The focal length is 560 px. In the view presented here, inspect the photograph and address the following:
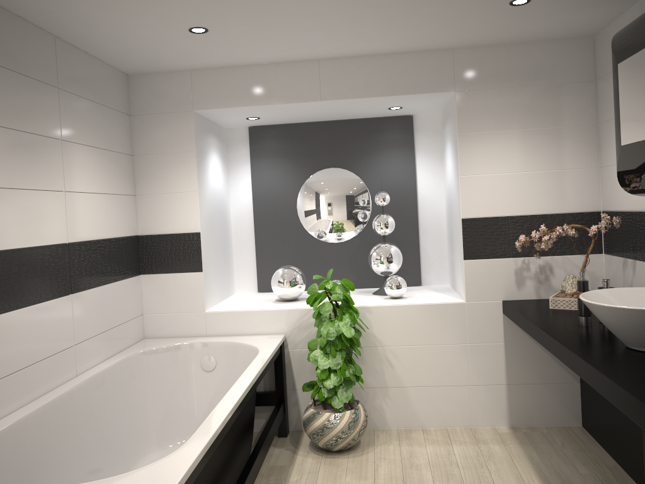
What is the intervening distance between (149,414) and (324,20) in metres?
2.61

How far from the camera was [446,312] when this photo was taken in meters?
3.74

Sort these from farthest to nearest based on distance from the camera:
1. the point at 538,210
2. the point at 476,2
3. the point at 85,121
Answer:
the point at 538,210
the point at 85,121
the point at 476,2

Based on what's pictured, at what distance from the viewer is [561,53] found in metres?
3.62

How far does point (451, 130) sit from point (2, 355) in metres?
3.03

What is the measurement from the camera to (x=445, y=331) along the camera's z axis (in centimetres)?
374

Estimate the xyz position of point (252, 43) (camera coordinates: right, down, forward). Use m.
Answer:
(-0.42, -1.08, 3.35)

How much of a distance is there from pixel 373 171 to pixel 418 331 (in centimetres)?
143

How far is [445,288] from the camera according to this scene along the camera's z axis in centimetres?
437

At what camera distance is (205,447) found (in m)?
2.02

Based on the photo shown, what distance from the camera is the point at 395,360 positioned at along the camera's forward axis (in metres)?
3.78

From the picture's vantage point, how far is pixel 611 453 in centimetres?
320

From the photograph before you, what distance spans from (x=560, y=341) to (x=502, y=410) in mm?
1355

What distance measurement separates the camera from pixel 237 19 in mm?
2930

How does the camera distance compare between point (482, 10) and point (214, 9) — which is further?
point (482, 10)

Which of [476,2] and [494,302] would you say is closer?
[476,2]

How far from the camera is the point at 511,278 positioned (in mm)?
3689

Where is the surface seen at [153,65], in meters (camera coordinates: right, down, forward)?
(-1.12, -1.05, 3.69)

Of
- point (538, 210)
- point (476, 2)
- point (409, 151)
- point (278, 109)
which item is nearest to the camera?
point (476, 2)

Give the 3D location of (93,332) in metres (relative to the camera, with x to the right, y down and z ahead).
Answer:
(-1.33, 0.63, 3.25)

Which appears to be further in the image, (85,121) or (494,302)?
(494,302)

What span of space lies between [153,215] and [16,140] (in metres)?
1.34

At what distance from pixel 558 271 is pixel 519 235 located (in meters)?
0.34
